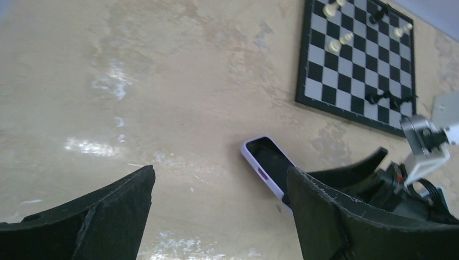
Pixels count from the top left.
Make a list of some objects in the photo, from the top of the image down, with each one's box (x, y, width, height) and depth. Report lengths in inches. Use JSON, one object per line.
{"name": "black and white chessboard", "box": [296, 0, 120, 136], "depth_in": 19.5}
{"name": "black chess piece", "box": [369, 4, 22, 20], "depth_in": 19.9}
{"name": "white chess piece", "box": [394, 23, 19, 15], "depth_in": 21.1}
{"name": "white chess piece", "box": [329, 32, 24, 21], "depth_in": 17.6}
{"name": "black chess piece", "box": [365, 91, 27, 14], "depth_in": 18.2}
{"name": "black chess piece", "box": [390, 95, 25, 13], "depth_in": 19.1}
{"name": "purple smartphone", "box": [240, 136, 54, 76], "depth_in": 12.9}

